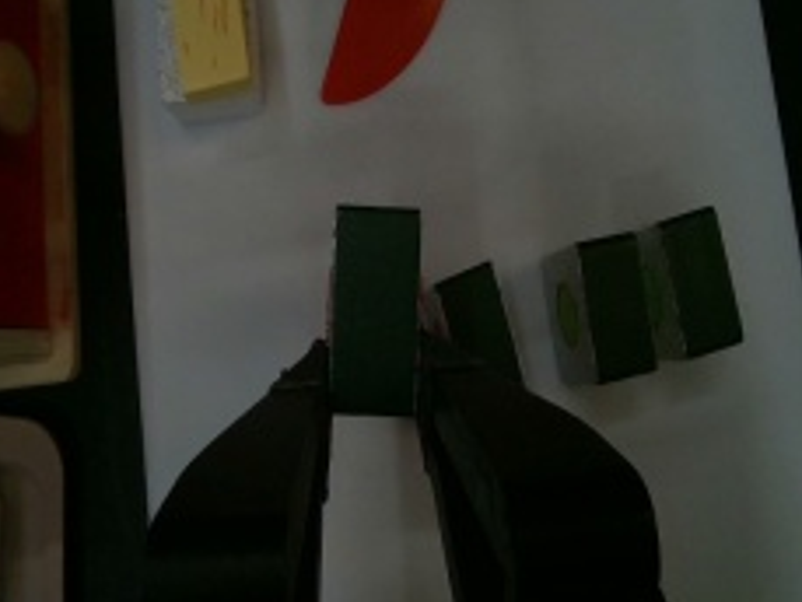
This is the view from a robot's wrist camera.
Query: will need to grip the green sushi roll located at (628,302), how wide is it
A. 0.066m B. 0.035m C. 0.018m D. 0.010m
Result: B
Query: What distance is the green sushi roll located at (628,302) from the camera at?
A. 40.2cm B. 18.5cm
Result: B
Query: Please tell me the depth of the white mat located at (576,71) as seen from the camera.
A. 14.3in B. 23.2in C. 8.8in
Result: C
